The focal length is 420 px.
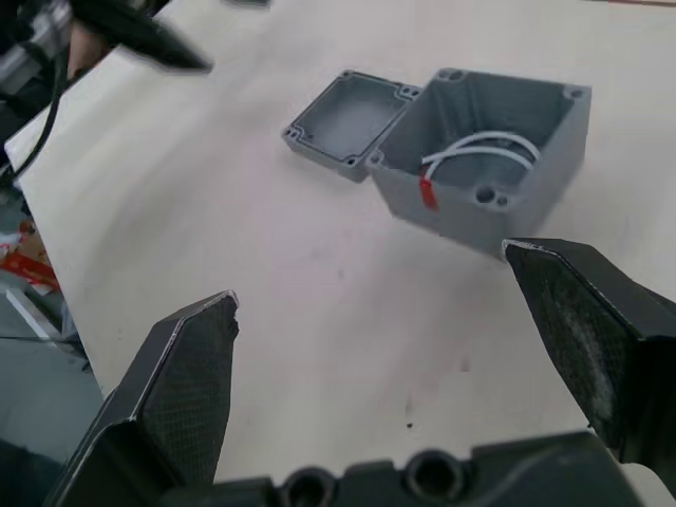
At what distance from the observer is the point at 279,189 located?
27.6 cm

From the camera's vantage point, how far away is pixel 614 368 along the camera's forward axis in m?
0.064

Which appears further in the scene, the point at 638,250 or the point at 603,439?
the point at 638,250

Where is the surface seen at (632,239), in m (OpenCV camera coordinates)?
(0.127, -0.006, 0.181)

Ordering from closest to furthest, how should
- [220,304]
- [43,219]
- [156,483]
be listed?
[156,483]
[220,304]
[43,219]

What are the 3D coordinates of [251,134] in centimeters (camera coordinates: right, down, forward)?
(-6.9, -9.0, 32.0)

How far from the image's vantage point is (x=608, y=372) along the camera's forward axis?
2.58 inches

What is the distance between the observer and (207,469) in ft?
0.247

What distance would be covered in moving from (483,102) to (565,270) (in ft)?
0.532

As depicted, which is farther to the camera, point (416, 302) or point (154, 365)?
point (416, 302)

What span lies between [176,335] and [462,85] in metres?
0.188

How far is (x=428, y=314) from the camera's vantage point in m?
0.193

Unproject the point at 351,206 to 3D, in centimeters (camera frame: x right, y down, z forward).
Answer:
(0.6, -2.7, 24.7)

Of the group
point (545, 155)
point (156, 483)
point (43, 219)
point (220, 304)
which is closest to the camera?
point (156, 483)

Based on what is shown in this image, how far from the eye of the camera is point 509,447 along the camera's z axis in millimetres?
50

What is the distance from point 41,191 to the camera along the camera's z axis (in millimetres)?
375

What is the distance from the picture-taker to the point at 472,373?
0.173 meters

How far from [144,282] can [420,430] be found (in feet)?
0.644

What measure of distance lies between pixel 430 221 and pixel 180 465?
16.2cm

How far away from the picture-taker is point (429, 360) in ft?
0.596

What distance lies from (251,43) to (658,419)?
17.28 inches

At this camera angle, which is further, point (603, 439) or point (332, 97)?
point (332, 97)

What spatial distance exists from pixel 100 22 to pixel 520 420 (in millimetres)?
310
